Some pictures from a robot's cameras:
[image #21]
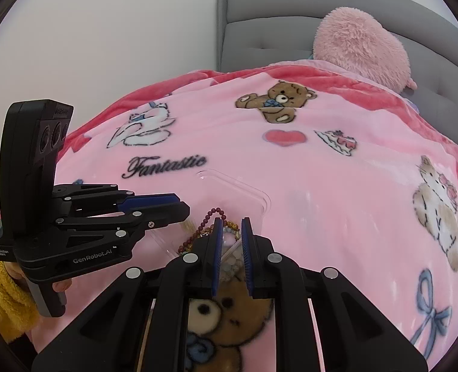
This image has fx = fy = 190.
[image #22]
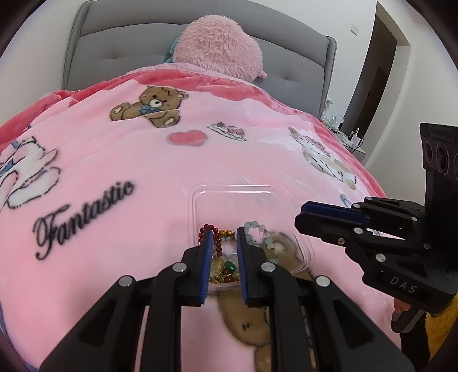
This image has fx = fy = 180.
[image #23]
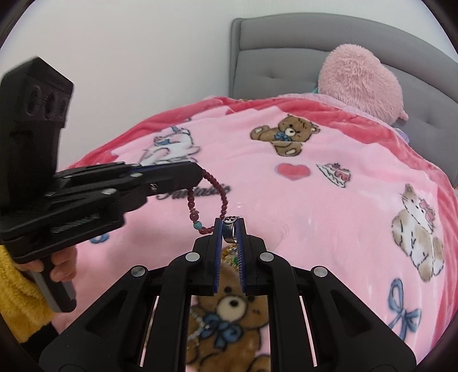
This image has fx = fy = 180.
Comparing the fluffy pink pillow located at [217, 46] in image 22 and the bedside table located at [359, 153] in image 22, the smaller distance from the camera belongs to the fluffy pink pillow.
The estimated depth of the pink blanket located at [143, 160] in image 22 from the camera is 25 cm.
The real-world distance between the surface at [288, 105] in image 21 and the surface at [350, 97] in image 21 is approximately 20 cm.
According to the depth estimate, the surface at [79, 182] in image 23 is 10 cm from the camera.
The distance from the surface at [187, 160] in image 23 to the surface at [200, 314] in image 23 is 36 cm.
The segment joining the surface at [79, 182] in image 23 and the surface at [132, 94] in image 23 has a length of 86 cm.
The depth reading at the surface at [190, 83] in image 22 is 48 cm.
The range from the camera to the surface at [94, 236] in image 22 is 15 cm.
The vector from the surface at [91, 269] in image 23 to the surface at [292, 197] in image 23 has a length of 43 cm.
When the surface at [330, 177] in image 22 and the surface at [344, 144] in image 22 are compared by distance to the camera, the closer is the surface at [330, 177] in image 22.
